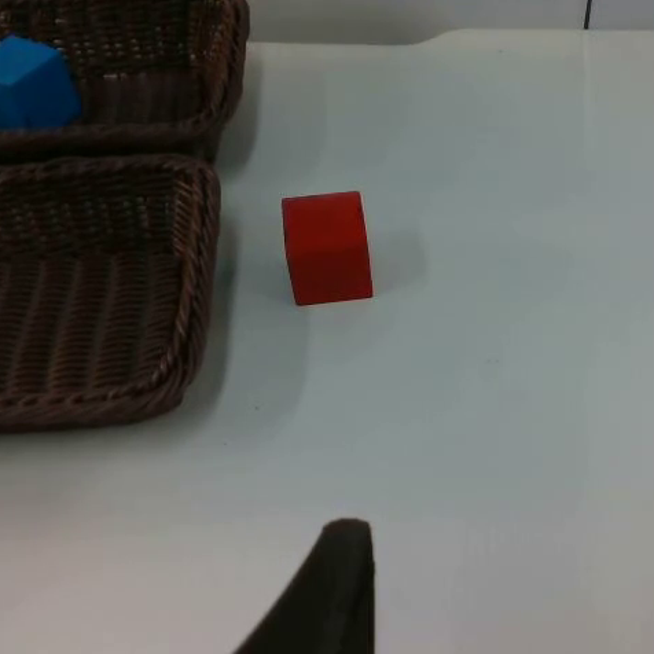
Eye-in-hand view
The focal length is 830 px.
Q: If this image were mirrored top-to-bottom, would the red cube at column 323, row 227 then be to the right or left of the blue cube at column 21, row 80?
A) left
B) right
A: B
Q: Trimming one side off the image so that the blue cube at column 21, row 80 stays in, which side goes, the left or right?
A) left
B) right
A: B
